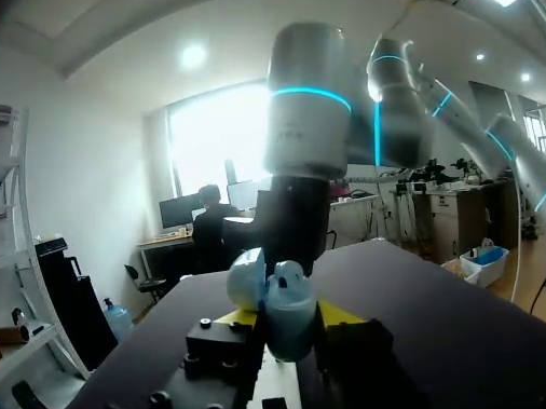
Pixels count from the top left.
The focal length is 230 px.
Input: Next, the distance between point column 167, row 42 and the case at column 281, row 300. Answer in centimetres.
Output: 244.9 centimetres
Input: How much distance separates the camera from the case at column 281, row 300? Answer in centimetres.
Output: 9.9 centimetres
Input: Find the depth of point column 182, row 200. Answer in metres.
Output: 2.597 metres
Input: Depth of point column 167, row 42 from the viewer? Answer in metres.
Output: 1.610 metres
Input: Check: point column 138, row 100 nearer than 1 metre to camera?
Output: no
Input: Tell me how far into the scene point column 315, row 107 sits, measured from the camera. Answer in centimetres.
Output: 19.2 centimetres
